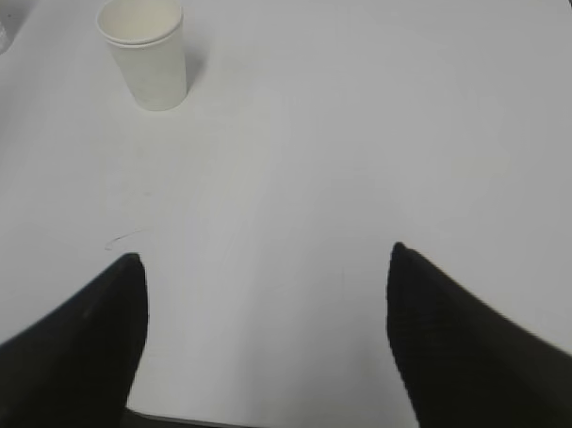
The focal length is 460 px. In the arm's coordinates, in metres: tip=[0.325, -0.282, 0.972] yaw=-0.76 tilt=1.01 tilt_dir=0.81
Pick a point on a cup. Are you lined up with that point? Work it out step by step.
Cup: pixel (139, 23)
Going straight down, the gripper lands at: (263, 404)
Offset right in the image ≈ -0.109 m
Offset up in the image ≈ 0.310 m
Image right, in the arm's axes = (cos(yaw), sin(yaw)) = (cos(-0.76), sin(-0.76)) = (0.725, -0.689)
Image up, in the arm's axes = (-sin(yaw), cos(yaw)) = (0.689, 0.725)
Move = offset right × image right + offset up × image up = -0.109 × (0.725, -0.689) + 0.310 × (0.689, 0.725) = (0.135, 0.300) m
Goal = tip + move = (0.325, -0.282) + (0.135, 0.300) = (0.460, 0.018) m
Distance to move = √(0.135² + 0.300²) = 0.329 m
Lined up (within 0.02 m)? 0.329 ≥ 0.02, so no
